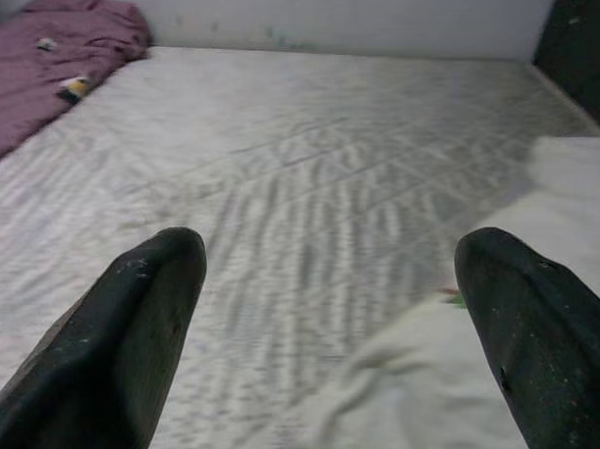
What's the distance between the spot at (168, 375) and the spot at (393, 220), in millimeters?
About 596 millimeters
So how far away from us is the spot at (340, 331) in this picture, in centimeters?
About 48.1 centimeters
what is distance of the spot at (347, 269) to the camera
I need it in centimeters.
About 56.1 centimeters
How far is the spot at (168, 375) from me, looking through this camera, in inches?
About 3.3 inches
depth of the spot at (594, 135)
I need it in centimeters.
About 87.6 centimeters
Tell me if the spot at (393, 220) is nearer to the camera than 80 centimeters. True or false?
True
